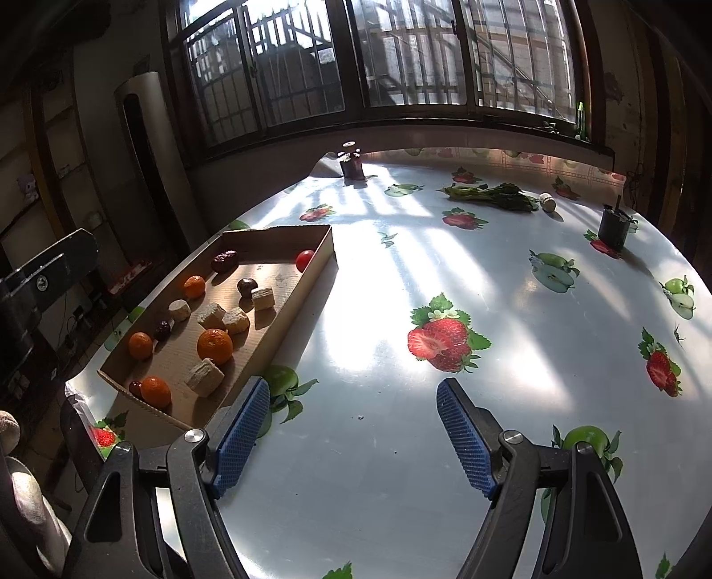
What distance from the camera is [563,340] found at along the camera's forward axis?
20.0 cm

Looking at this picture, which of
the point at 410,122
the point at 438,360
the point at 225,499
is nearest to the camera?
the point at 225,499

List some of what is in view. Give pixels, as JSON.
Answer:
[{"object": "window", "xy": [401, 58]}]

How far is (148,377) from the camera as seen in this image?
0.201 m

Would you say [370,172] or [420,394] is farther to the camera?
[370,172]

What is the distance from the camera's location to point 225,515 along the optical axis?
0.136 meters

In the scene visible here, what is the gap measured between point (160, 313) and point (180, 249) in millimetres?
1765

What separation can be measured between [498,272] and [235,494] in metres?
0.338

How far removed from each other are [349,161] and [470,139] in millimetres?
780

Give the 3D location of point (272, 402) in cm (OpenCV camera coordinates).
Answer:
(-6.5, 7.8, 20.7)

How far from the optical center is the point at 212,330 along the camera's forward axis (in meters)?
0.235

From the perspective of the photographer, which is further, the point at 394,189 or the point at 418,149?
the point at 418,149

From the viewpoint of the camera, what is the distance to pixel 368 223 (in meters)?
0.427

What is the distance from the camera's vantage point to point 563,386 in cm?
16.8

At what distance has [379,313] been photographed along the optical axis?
0.267 m

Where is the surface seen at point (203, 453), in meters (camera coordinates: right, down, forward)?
(-0.046, 0.045, 0.066)

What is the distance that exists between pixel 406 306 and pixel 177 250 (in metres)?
2.011

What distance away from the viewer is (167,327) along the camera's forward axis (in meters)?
0.286
